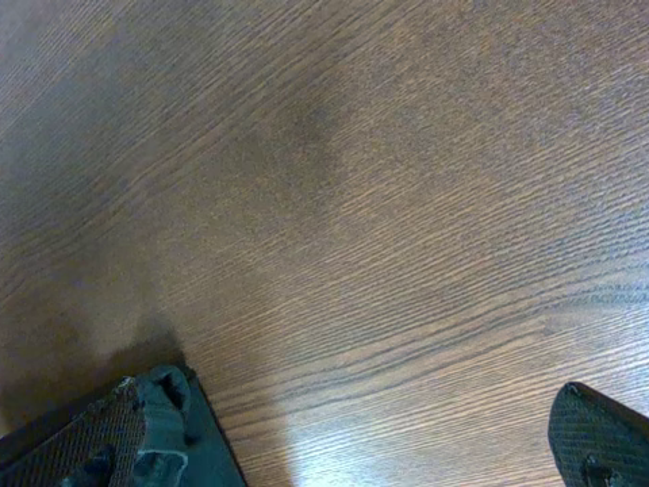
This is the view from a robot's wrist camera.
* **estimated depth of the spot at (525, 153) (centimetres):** 20.2
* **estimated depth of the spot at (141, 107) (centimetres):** 28.6
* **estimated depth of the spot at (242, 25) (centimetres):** 24.8
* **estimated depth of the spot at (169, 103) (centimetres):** 27.6
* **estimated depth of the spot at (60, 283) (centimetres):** 34.6
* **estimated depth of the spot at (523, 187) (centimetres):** 20.5
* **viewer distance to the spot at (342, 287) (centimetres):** 25.2
